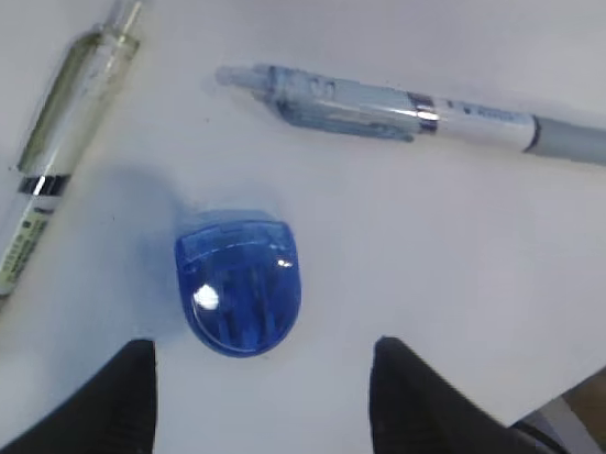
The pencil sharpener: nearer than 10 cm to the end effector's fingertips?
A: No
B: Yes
B

